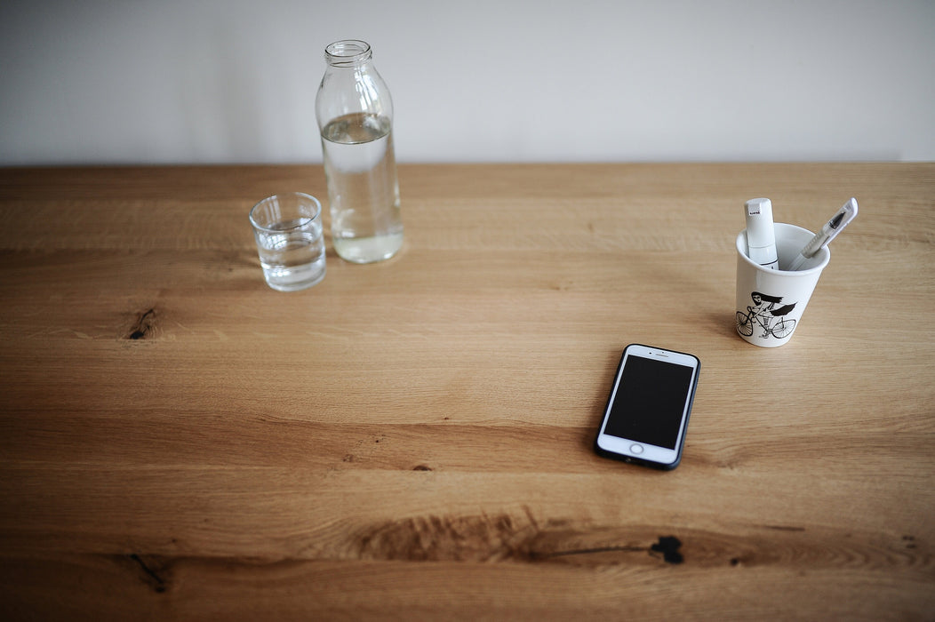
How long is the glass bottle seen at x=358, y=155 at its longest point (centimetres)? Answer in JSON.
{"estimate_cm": 23}
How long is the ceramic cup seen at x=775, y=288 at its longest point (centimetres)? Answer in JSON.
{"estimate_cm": 11}
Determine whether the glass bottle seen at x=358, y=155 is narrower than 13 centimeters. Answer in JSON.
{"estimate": true}
